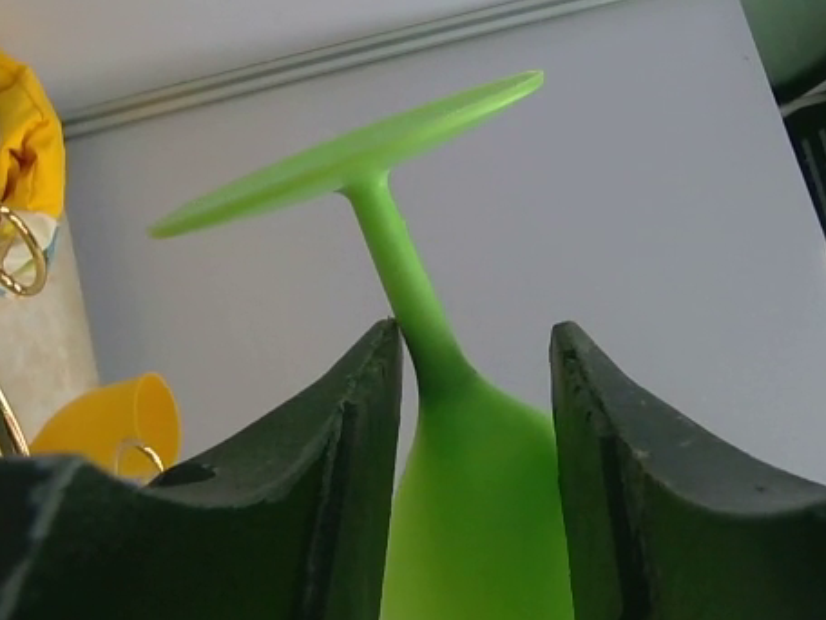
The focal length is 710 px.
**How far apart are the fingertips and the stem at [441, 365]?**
1.8 centimeters

